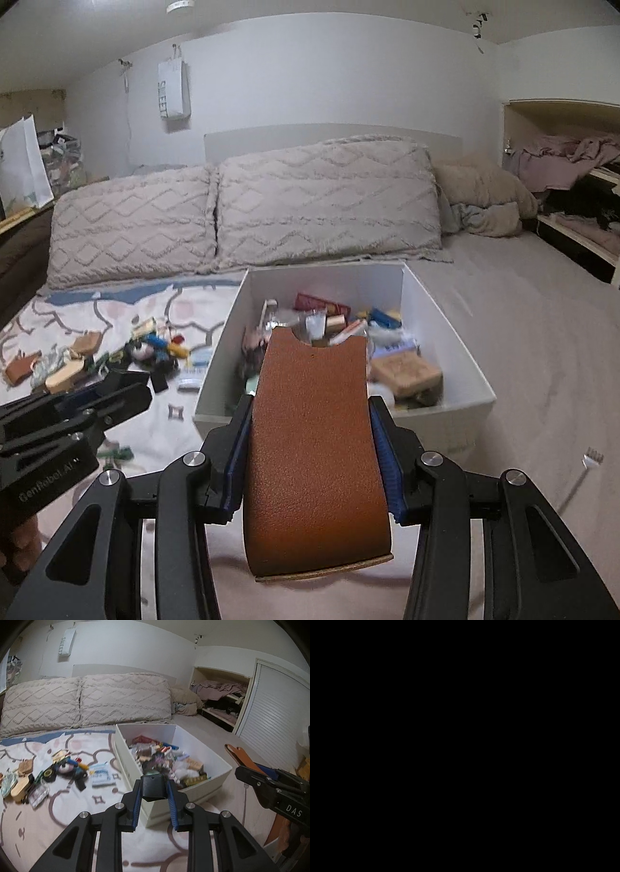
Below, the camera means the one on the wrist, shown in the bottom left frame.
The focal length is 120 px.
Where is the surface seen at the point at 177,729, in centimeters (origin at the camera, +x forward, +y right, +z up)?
(49.2, 10.3, 10.2)

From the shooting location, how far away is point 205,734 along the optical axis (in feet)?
2.63

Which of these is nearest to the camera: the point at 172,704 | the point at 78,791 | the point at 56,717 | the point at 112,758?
the point at 78,791

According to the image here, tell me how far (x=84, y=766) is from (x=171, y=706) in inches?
35.45

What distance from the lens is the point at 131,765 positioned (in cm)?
25.6

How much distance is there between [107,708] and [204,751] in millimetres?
590

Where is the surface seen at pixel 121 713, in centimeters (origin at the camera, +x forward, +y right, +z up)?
(68.6, -19.9, 24.6)

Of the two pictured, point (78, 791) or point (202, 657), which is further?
point (202, 657)

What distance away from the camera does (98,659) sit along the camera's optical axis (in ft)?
2.54

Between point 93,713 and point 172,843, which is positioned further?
point 93,713

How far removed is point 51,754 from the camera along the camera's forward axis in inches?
12.83

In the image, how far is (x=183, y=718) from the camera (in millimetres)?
1026

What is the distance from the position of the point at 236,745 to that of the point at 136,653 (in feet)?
4.11

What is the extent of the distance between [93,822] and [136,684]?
0.85 m

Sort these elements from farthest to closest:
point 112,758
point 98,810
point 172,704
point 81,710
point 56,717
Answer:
point 172,704 → point 81,710 → point 56,717 → point 112,758 → point 98,810

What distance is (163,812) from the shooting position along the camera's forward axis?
0.693 feet

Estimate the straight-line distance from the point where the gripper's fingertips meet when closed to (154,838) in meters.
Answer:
0.16

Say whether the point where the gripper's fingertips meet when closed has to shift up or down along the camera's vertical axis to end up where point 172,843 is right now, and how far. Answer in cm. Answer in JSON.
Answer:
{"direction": "down", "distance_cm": 15.3}

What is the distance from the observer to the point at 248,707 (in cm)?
74.7

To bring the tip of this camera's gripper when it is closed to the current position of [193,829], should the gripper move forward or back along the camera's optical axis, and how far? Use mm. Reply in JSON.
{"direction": "back", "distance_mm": 77}

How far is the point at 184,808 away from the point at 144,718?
0.74 m

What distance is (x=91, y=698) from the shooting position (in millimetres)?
612

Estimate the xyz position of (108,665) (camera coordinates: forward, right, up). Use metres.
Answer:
(0.850, -0.437, 0.840)

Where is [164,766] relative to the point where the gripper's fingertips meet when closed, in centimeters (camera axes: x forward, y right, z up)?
(16.1, 2.6, 0.1)

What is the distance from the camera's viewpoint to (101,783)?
289 mm

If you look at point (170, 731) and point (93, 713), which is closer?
point (170, 731)

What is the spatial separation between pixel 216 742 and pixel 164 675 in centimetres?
96.4
